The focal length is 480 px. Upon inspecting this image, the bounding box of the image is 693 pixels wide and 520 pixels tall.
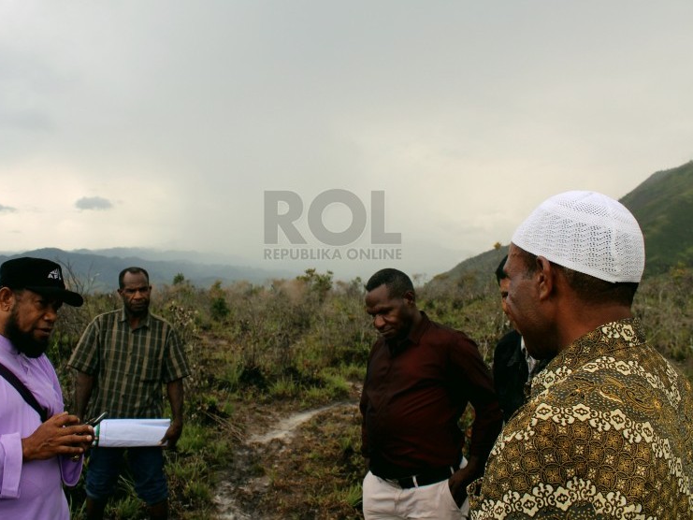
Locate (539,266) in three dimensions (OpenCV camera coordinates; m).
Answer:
(0.48, 0.02, 1.22)

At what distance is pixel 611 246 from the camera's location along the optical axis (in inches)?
44.5

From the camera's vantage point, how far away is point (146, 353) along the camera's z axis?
354 centimetres

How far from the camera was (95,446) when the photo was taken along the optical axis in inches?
126

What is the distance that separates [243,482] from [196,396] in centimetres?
174

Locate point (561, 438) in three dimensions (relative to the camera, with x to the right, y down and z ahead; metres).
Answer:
(0.42, 0.35, 0.96)

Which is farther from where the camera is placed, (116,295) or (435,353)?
(116,295)

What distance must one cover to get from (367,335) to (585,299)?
8.53m

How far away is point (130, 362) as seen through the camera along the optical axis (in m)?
3.50

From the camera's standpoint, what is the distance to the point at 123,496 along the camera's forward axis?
4230 mm

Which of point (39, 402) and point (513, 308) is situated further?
point (39, 402)

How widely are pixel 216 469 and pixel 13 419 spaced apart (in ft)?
10.9

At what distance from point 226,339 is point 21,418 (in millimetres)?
7908

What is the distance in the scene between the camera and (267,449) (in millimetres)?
5483

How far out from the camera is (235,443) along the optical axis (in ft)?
18.2

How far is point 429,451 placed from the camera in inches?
104

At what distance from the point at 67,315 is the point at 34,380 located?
20.2 ft

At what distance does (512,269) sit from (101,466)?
11.0 ft

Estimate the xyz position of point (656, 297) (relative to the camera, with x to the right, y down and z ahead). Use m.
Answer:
(7.89, 0.97, 12.51)

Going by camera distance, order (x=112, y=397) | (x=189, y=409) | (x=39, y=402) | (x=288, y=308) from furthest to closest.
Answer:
1. (x=288, y=308)
2. (x=189, y=409)
3. (x=112, y=397)
4. (x=39, y=402)

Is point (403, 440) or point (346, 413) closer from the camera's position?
point (403, 440)

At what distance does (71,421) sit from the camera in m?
2.09

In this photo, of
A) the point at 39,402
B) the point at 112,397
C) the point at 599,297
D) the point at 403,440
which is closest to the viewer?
the point at 599,297
